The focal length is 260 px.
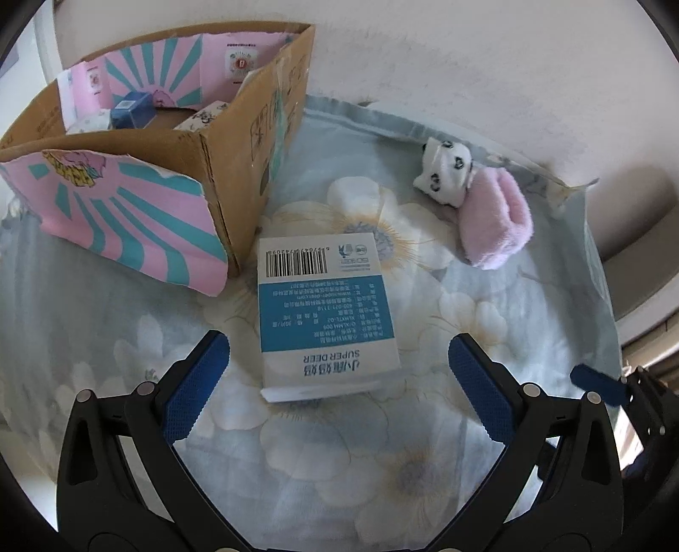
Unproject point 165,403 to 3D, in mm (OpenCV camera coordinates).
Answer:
(-52, 39, 60)

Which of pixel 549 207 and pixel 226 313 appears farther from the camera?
pixel 549 207

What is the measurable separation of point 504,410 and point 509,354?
5.48 inches

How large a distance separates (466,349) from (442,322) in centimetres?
8.7

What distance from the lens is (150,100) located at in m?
0.177

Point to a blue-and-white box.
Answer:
(325,314)

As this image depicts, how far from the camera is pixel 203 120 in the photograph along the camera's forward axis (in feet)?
0.535

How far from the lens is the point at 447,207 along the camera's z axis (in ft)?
0.698

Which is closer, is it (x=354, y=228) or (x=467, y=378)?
(x=467, y=378)

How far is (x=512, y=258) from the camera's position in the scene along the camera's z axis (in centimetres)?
20.8

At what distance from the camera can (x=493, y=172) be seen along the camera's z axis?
0.171 metres

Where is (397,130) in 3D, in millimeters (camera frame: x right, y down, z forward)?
(63, -151, 237)

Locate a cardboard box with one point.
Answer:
(238, 128)

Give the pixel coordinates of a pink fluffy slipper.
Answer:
(495, 221)

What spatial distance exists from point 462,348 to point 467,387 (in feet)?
0.055

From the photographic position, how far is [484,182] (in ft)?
0.571

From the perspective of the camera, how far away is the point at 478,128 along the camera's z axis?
216mm

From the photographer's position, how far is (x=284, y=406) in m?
0.143

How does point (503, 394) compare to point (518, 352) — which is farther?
point (518, 352)

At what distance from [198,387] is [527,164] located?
365 millimetres
